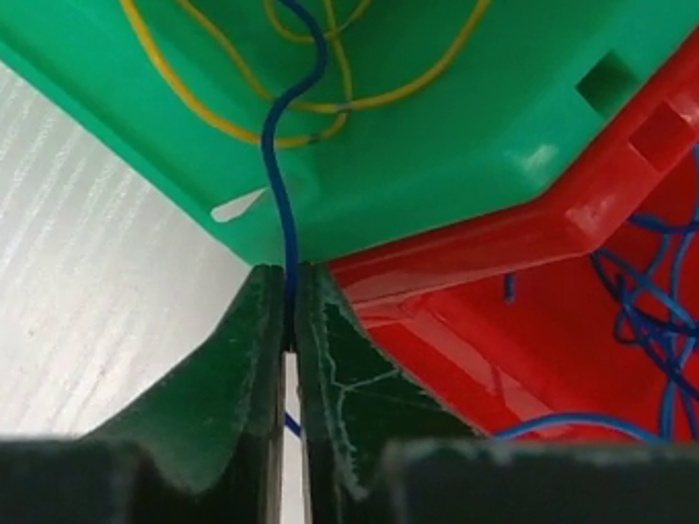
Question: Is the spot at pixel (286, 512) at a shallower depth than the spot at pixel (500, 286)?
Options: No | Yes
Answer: Yes

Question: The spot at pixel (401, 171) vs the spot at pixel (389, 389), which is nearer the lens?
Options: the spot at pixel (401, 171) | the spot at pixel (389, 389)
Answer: the spot at pixel (389, 389)

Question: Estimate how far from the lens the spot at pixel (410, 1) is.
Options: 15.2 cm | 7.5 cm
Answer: 15.2 cm

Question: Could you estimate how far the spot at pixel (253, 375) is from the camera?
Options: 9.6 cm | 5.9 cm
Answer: 9.6 cm

